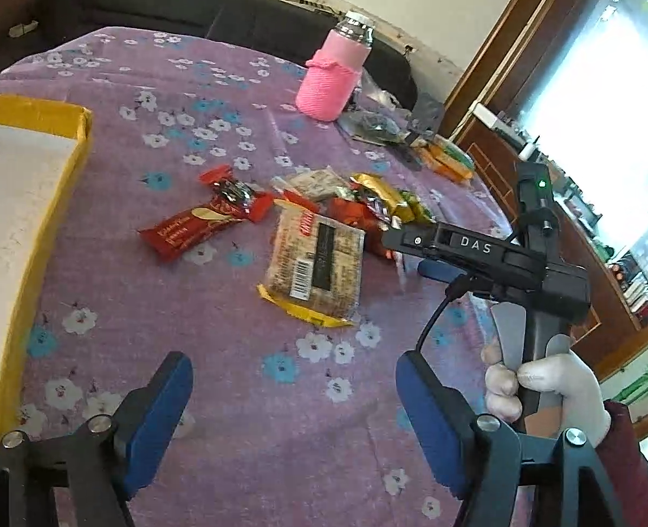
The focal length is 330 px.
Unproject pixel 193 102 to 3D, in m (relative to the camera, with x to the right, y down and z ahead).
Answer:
(-0.147, -0.188, 0.333)

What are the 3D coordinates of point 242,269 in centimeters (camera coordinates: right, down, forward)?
(-5.8, 0.4, 23.5)

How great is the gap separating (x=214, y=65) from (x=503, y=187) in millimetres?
1106

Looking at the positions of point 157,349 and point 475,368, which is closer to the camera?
point 157,349

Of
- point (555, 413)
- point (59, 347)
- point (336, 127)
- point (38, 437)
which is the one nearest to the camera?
point (38, 437)

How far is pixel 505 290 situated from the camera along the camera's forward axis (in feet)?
0.674

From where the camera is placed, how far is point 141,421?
0.222 ft

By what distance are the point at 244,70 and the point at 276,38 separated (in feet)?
3.138

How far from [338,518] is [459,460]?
0.127 m

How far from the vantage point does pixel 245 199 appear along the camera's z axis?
0.895 feet

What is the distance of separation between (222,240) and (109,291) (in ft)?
0.316

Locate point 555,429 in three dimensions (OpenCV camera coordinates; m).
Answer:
(0.158, 0.108, 0.163)

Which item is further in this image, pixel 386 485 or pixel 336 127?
pixel 336 127

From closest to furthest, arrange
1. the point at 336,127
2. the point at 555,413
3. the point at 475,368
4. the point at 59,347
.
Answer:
the point at 59,347
the point at 555,413
the point at 475,368
the point at 336,127

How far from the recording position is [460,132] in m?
1.468

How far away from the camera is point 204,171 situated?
28.7 centimetres

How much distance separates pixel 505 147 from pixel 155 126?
4.316 feet

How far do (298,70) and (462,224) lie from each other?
0.452 metres

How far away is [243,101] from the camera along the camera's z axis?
0.431 meters

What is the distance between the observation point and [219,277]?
220mm

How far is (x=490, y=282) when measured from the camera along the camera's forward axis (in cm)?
21.3

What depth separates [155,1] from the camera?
0.961m

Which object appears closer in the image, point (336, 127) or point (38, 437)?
point (38, 437)
